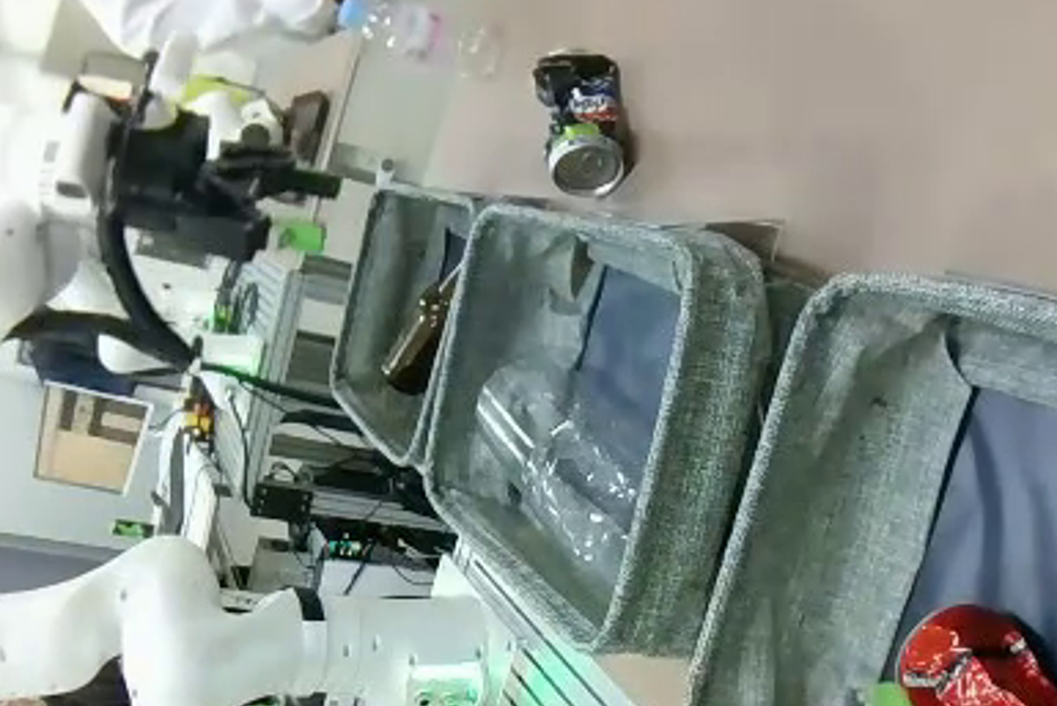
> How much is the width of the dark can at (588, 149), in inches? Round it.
2 in.
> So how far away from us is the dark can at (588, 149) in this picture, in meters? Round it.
0.71 m.
